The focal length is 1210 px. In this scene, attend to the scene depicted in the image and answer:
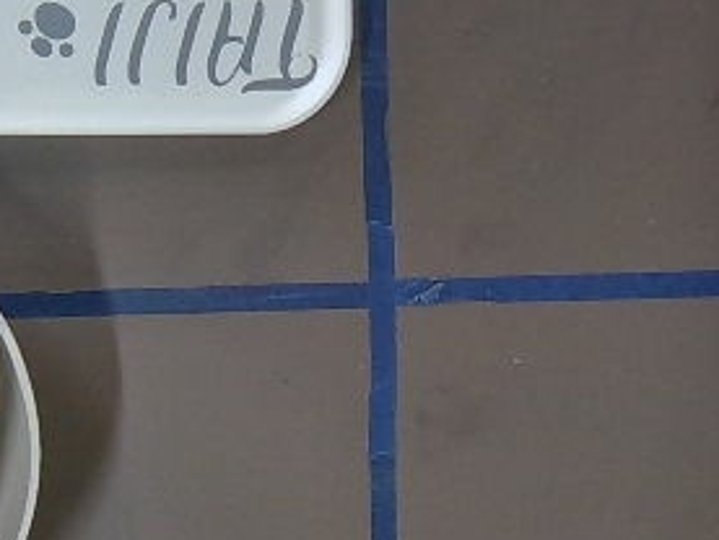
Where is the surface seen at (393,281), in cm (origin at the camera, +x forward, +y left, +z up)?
(45.7, -1.3, -0.5)

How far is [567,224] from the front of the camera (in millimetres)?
459

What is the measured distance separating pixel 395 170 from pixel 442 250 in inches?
1.37

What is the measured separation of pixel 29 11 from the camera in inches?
17.47

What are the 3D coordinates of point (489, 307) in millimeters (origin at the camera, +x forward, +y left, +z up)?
(460, -49, -14)

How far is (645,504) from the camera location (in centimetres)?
46.6

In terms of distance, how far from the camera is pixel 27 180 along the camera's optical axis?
45.0 centimetres

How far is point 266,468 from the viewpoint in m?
0.459

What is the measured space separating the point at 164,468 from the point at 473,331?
12.9 cm

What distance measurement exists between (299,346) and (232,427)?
0.040 metres

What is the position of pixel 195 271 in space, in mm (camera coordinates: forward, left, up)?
(454, 61, -1)

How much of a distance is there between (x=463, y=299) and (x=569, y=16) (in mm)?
110

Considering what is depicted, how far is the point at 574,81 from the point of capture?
1.498ft

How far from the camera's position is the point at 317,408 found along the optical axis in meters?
0.459

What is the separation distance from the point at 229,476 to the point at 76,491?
0.060 meters

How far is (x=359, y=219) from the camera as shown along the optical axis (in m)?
0.456

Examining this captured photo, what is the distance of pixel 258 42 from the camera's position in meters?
0.448

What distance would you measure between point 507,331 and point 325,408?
0.246ft
